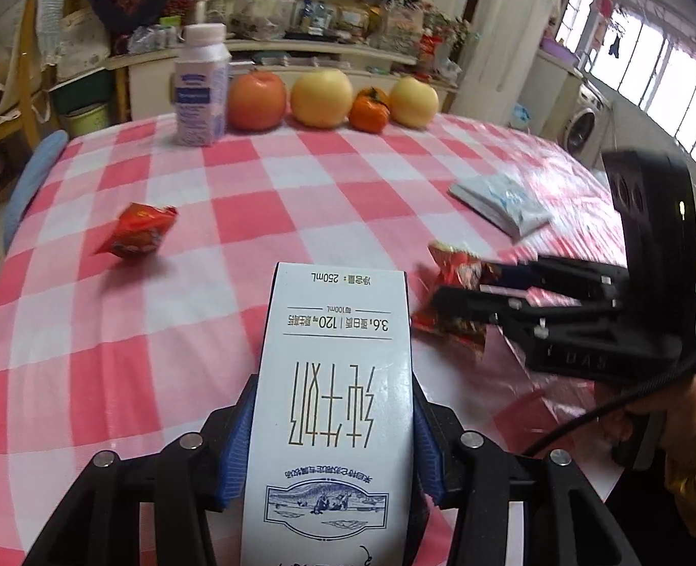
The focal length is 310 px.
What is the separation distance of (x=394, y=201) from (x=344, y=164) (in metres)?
0.072

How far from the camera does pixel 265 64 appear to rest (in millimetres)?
1094

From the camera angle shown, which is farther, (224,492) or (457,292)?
(457,292)

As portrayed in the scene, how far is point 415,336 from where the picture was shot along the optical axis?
0.604ft

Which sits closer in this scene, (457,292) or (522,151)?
(457,292)

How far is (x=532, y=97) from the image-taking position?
5.806 feet

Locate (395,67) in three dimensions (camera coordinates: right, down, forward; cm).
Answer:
(26.9, -117.1, 139.1)

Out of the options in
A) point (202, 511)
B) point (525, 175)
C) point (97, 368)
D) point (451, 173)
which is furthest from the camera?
point (525, 175)

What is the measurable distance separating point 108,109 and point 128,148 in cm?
118.6

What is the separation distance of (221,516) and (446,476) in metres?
0.101

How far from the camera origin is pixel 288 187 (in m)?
0.259

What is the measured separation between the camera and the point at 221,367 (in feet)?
0.475

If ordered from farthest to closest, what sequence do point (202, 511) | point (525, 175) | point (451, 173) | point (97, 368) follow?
point (525, 175) > point (451, 173) > point (97, 368) > point (202, 511)

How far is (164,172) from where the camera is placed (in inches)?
9.68

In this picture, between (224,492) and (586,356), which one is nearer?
(224,492)

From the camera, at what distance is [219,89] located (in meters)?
0.253

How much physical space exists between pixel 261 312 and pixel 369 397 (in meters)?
0.097

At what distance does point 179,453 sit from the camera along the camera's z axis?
6.2 cm

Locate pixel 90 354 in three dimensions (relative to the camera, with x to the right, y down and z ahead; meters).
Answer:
(-0.143, 0.038, 0.127)

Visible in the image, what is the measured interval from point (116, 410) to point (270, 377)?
97mm

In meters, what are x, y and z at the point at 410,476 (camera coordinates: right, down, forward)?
(0.020, 0.060, 0.083)

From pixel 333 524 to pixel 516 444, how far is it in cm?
13.3

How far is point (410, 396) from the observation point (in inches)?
3.85
